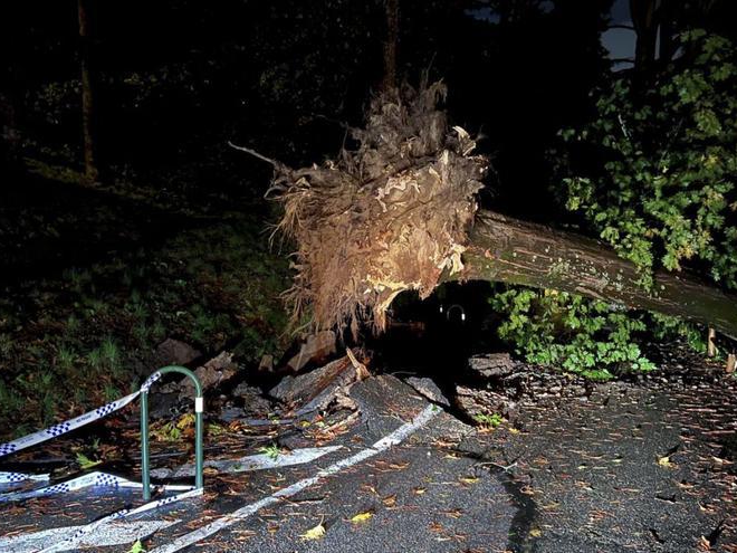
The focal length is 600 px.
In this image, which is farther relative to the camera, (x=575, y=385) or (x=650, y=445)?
(x=575, y=385)

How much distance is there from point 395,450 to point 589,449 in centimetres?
187

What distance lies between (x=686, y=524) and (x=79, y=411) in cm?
642

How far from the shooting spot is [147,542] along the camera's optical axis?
412cm

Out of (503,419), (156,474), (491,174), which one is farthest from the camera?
(491,174)

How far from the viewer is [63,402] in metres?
7.22

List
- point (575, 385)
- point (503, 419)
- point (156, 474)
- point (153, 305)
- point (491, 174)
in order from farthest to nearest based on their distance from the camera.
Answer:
point (491, 174), point (153, 305), point (575, 385), point (503, 419), point (156, 474)

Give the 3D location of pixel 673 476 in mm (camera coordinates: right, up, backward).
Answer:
(2603, -1702, -5069)

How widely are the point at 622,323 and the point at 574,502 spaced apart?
488 cm

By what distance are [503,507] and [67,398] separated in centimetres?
545

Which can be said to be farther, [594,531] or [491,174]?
[491,174]

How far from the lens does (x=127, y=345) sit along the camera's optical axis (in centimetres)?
860

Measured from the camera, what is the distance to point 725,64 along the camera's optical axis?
7593mm

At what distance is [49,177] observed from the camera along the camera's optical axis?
1534 cm

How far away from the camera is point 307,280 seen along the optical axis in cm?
742

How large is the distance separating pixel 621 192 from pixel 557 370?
2619 millimetres

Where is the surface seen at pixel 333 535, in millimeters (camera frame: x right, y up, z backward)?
(-245, -1809, -4179)

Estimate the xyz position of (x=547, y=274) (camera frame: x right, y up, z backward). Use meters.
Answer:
(2.21, 0.03, -7.33)

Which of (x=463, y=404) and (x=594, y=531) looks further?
(x=463, y=404)

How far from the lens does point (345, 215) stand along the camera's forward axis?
21.7 feet

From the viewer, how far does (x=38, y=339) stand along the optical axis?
807cm

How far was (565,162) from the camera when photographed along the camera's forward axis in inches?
387

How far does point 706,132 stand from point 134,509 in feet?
25.0
